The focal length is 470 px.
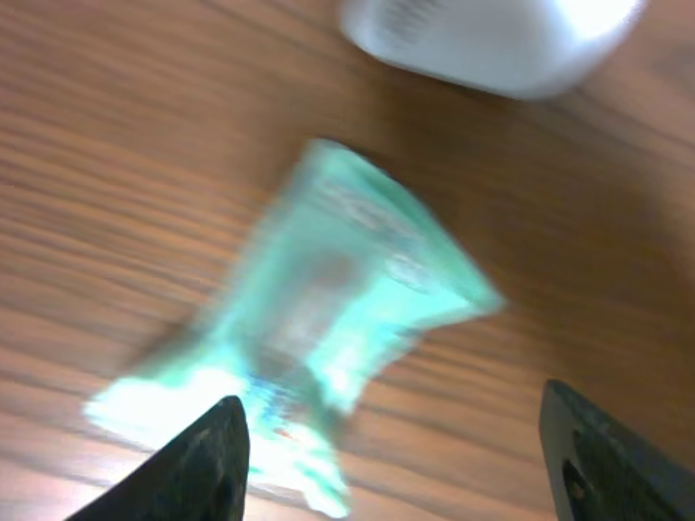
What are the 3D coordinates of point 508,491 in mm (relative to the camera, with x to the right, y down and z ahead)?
(68, 98, 193)

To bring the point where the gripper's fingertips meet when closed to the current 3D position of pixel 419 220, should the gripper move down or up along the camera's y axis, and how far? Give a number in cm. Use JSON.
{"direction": "up", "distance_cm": 5.1}

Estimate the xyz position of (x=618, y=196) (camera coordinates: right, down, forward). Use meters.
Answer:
(0.126, -0.030, 0.209)

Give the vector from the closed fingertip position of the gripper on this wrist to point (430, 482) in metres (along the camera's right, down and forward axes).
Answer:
(0.027, 0.056, 0.094)

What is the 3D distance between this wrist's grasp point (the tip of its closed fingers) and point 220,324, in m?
0.10

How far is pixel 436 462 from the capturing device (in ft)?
0.62

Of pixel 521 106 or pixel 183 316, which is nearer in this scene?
pixel 183 316

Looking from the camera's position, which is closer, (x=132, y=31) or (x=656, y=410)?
(x=132, y=31)

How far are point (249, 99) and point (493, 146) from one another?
10.3 cm

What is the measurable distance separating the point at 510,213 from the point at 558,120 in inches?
1.96

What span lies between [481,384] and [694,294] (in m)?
0.12

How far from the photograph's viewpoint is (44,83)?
174mm

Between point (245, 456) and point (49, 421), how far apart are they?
109mm

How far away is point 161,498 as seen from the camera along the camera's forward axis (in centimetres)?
6.4

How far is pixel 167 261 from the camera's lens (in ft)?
0.58

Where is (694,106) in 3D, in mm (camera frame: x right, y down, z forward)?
(172, -77, 219)

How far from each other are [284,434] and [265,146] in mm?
111

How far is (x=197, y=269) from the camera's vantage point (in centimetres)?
17.9

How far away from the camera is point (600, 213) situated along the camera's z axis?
0.679 ft

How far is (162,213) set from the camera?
0.18 metres

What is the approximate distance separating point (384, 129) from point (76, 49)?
4.60 inches

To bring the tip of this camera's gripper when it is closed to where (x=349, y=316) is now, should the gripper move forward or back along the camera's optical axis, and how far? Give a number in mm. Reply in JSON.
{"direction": "forward", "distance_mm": 92}

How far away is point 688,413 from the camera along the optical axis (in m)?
0.21

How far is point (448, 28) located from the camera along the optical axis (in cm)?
19.4

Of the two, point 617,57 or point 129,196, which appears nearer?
point 129,196
